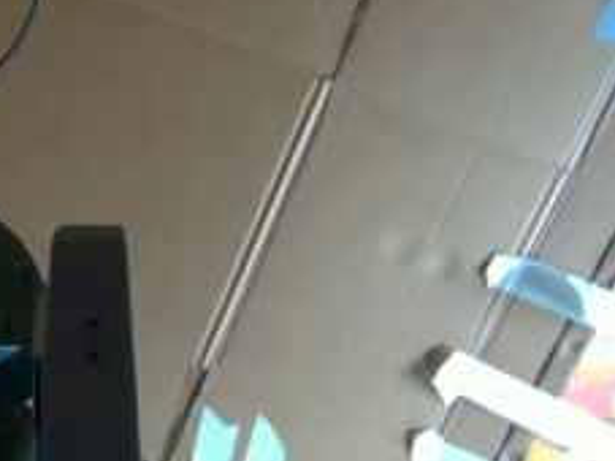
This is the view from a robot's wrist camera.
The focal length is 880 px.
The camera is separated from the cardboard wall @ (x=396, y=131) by 108.7cm.
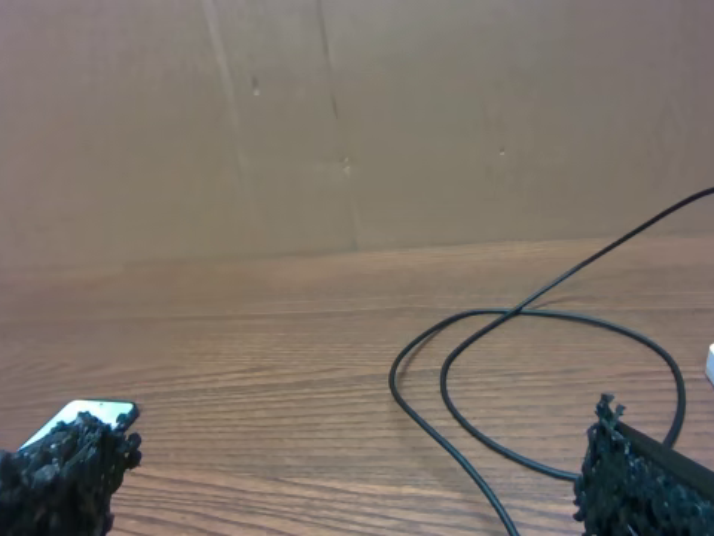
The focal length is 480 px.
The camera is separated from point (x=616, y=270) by 50.4cm.
